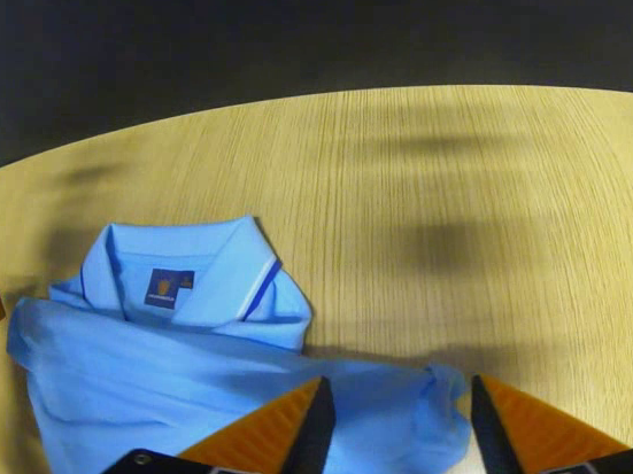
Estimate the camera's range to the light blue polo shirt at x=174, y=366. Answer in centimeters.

20.2

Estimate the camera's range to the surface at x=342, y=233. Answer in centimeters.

24.0

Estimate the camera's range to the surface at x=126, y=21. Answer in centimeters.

20.2

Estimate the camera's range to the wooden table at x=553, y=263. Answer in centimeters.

19.2

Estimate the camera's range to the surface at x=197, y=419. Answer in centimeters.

19.1

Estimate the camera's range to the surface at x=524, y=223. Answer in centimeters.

21.0

